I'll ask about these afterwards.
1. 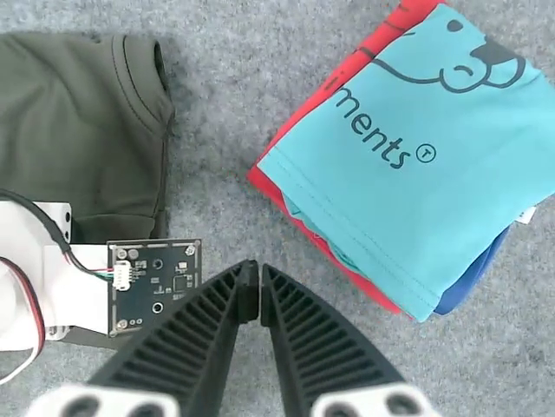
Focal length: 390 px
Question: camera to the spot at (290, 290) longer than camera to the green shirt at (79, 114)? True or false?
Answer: False

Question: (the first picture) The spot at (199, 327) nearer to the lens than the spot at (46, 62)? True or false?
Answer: True

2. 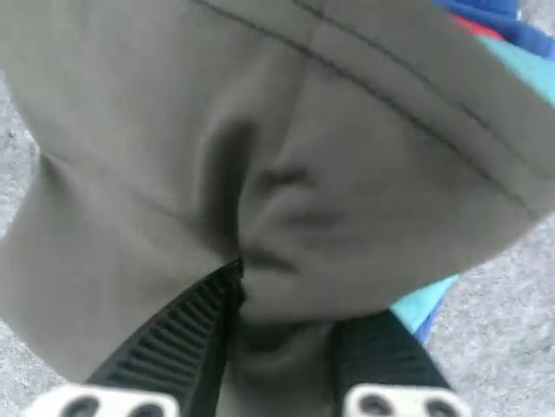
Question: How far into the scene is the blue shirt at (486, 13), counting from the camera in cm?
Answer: Approximately 14cm

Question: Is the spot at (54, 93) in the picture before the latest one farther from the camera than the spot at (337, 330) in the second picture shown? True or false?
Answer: True

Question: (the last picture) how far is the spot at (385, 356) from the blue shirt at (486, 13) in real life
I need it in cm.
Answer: Approximately 13cm

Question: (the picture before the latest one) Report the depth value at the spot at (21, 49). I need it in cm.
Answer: Approximately 27cm

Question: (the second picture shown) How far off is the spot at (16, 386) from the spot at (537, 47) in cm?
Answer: Approximately 32cm

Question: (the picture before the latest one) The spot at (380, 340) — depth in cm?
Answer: Approximately 30cm

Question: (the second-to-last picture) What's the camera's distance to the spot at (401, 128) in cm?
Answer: Approximately 24cm

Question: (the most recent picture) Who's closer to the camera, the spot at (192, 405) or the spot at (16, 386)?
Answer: The spot at (192, 405)

